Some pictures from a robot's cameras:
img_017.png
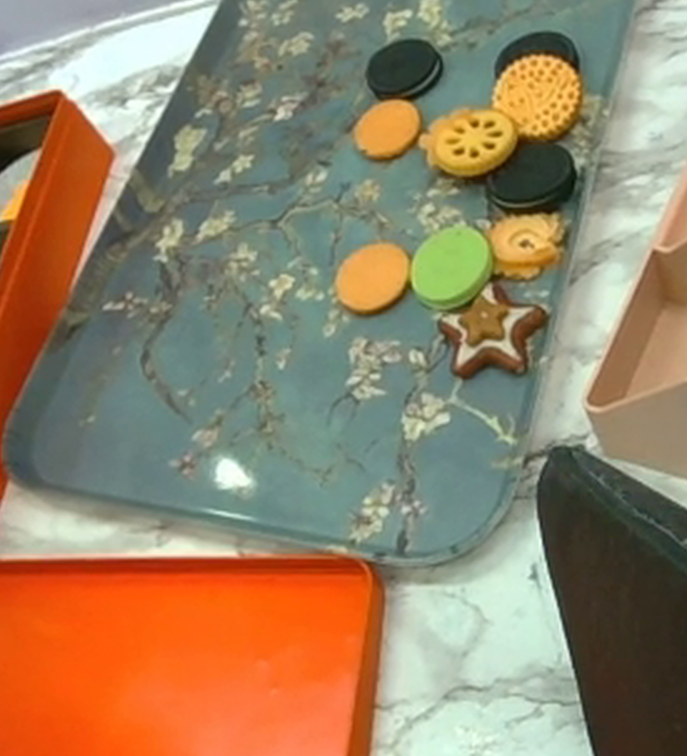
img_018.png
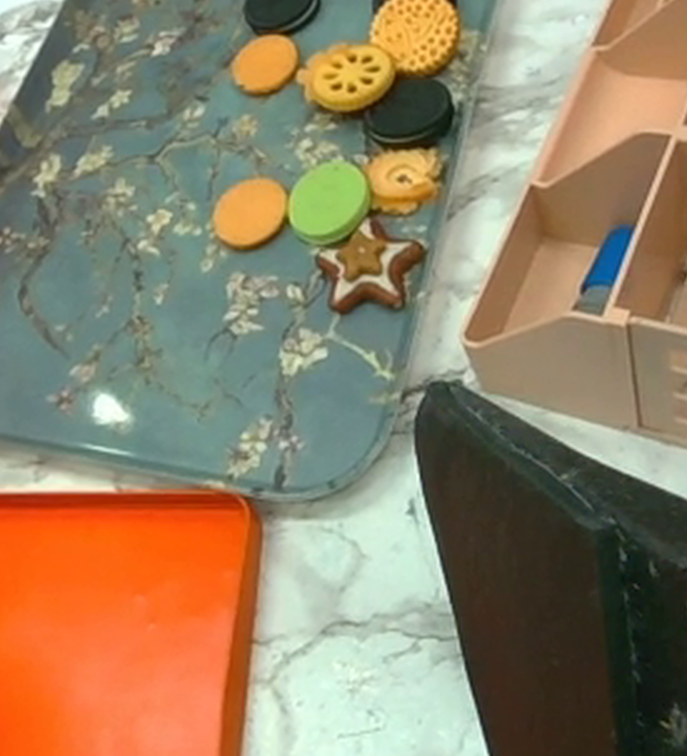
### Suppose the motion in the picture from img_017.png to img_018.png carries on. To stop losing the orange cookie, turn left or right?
Left

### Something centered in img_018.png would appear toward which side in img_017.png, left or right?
Right

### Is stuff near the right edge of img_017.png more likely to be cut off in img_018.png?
No

